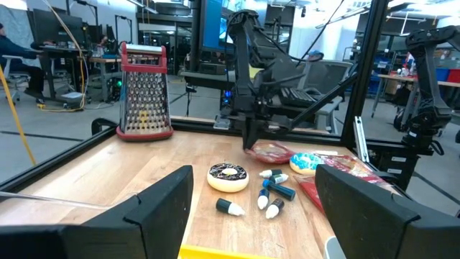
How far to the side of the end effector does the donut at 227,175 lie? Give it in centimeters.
2.0 centimeters left
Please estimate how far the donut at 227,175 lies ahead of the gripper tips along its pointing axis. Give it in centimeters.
about 29.8 centimeters
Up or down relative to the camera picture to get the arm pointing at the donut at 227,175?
down
